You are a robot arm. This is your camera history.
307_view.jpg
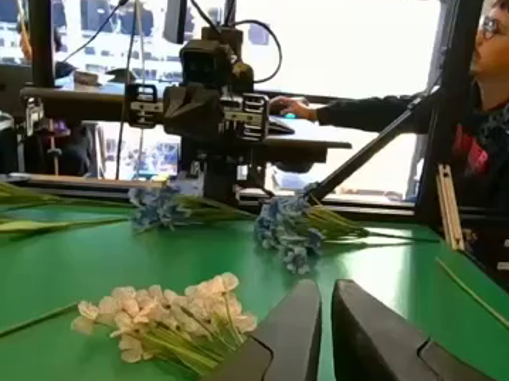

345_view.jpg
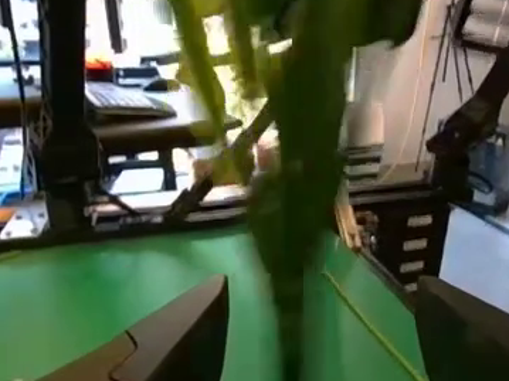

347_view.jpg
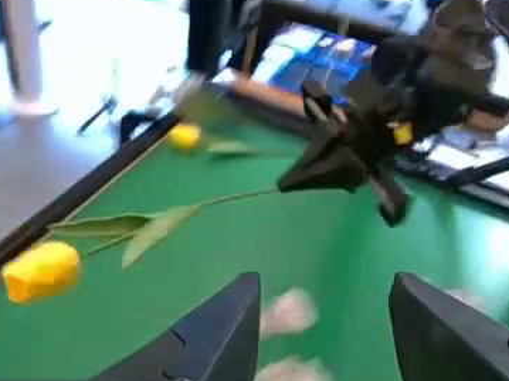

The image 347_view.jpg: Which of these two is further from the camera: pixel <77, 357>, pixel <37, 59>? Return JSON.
{"estimate": "pixel <37, 59>"}

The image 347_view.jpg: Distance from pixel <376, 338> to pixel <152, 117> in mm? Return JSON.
{"estimate_mm": 506}

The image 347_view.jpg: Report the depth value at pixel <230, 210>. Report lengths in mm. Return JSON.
{"estimate_mm": 671}

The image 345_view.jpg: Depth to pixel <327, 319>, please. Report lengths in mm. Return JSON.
{"estimate_mm": 462}

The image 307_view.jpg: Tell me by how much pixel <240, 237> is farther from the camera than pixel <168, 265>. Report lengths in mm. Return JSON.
{"estimate_mm": 111}

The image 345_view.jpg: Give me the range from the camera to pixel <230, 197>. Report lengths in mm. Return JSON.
{"estimate_mm": 738}

